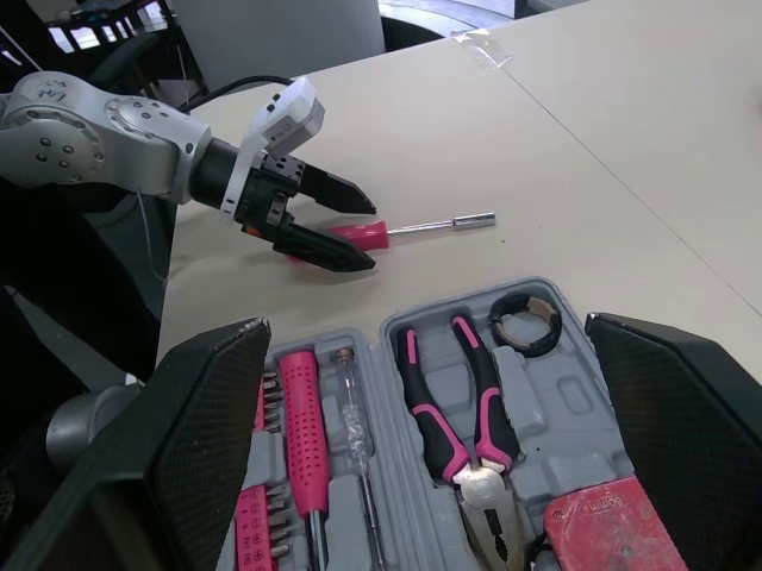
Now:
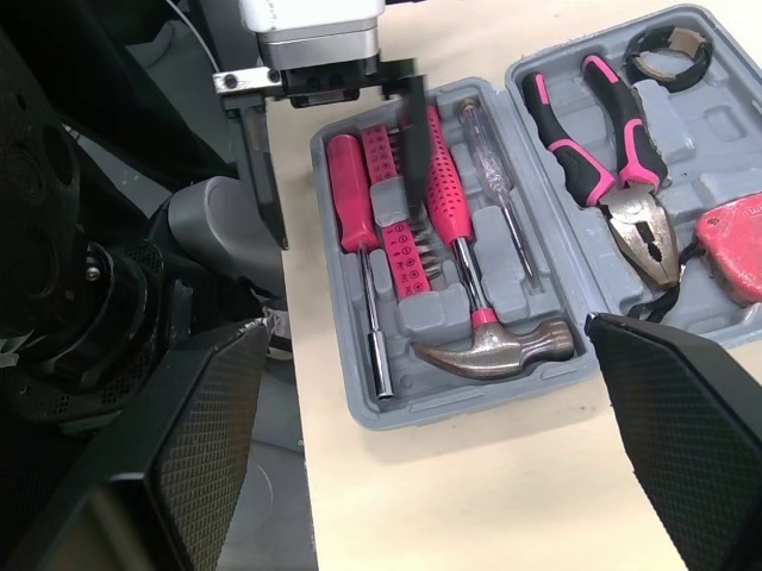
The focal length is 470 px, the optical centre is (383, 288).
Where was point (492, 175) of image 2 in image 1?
[354, 439]
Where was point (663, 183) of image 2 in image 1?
[518, 459]
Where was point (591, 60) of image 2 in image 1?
[457, 321]
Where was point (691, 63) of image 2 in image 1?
[544, 332]
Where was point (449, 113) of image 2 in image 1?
[326, 360]
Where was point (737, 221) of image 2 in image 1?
[579, 518]
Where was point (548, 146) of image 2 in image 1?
[411, 409]
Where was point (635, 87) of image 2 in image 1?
[494, 353]
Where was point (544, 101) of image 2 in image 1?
[412, 360]
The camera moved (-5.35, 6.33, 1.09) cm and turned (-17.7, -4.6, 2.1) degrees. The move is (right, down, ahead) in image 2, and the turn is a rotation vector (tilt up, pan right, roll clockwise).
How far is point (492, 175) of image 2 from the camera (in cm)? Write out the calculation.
In image 1: (354, 439)
Lens distortion: small
Without the rotation = (354, 439) rotated by (17.7, 4.6, -2.1) degrees = (395, 289)
Parallax in y = 289 − 175 = 114 px
Pixels from centre = 289 − 288 = 1 px
Depth = (focal length × move down − pixels from centre × move ahead) / parallax = (470 × 6.33 − 1 × 1.09) / 114 = (2975.1 − 1.09) / 114 = 2974.01 / 114 = 26.1 cm
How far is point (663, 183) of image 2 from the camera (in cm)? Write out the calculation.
In image 1: (518, 459)
Lens distortion: small
Without the rotation = (518, 459) rotated by (17.7, 4.6, -2.1) degrees = (554, 304)
Parallax in y = 304 − 183 = 121 px
Pixels from centre = 304 − 288 = 16 px
Depth = (focal length × move down − pixels from centre × move ahead) / parallax = (470 × 6.33 − 16 × 1.09) / 121 = (2975.1 − 17.44) / 121 = 2957.66 / 121 = 24.4 cm
